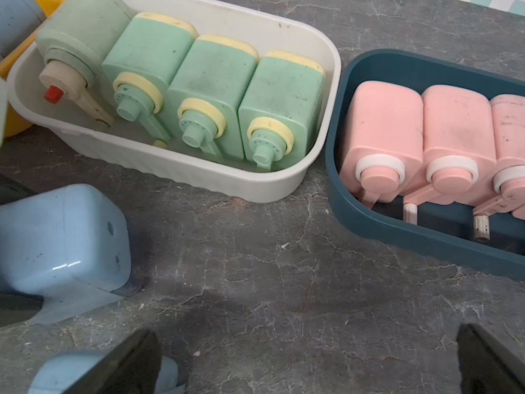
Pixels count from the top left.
### which direction should the robot hand go, and how much, to face the white tub at (120, 146) straight on
13.2 centimetres to the left; 1.2 centimetres up

### How far is the white tub at (120, 146) in front of your fingers, counting only the gripper's forward direction?
about 13.7 centimetres

